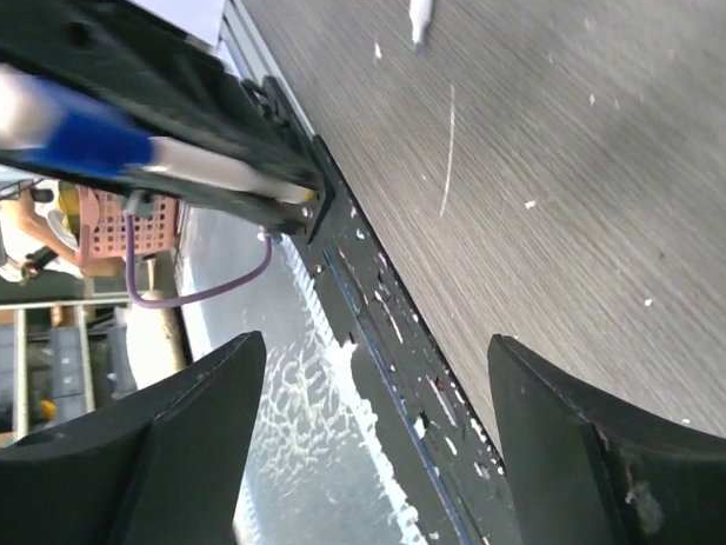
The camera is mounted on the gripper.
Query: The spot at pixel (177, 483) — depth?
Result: 8.9 cm
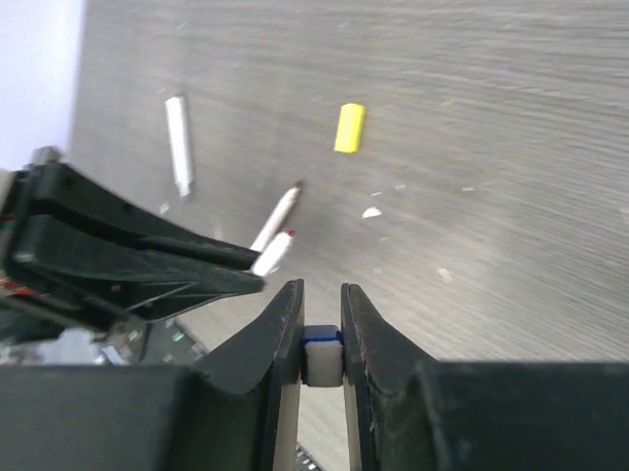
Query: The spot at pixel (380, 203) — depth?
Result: 28.4 cm
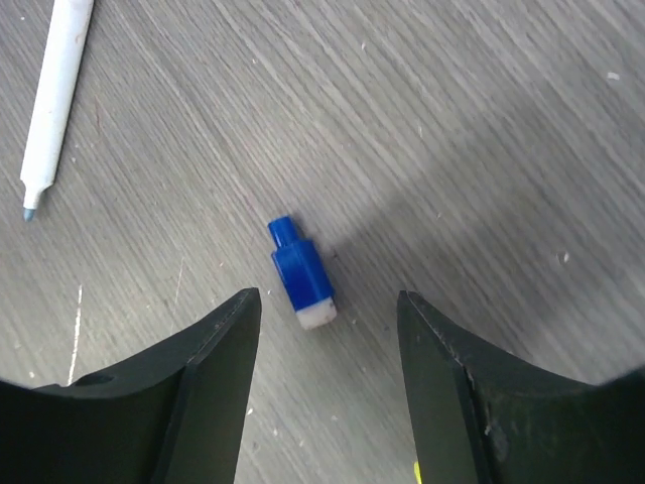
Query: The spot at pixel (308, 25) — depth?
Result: 15.6 cm
